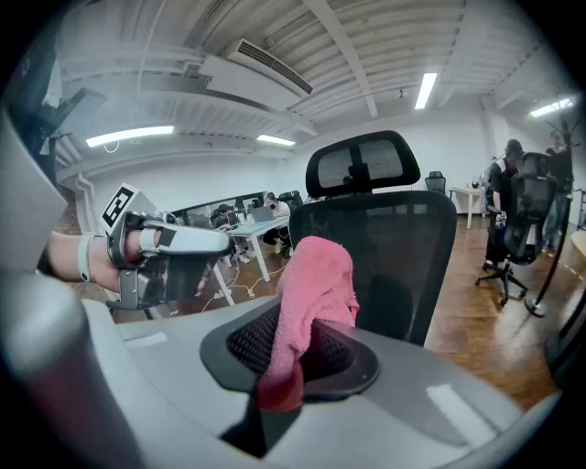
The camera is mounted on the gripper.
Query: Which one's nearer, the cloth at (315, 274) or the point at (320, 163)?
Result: The cloth at (315, 274)
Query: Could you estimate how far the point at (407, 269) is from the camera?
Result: 294 millimeters
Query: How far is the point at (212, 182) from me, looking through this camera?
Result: 3094 millimeters
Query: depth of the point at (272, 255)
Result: 2710 millimeters
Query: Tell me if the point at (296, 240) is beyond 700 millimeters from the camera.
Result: No
